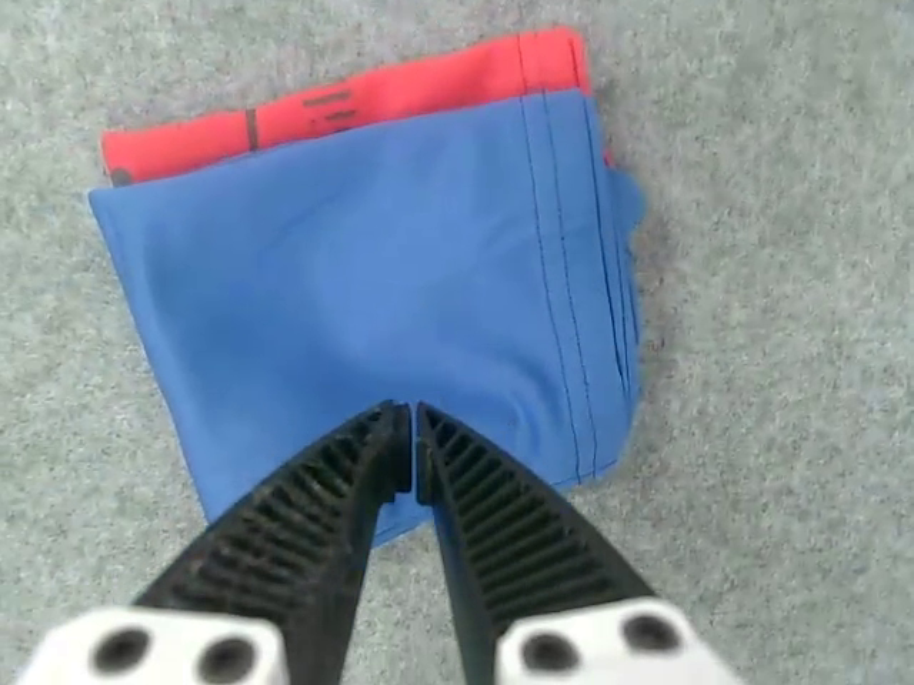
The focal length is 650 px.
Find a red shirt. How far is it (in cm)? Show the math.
Location: (359, 93)
Opposite edges: (101, 152), (586, 57)
Size in pixels = sqrt((586 - 101)^2 + (152 - 57)^2) = 494 px
Actual size: about 17.0 cm
Depth = focal length * actual size / size in pixels = 650 * 17.0 / 494 = 22.4 cm
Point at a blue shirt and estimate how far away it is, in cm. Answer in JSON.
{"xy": [384, 286], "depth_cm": 21.5}
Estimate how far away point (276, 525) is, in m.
0.10
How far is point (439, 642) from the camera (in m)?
0.27
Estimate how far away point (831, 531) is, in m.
0.27
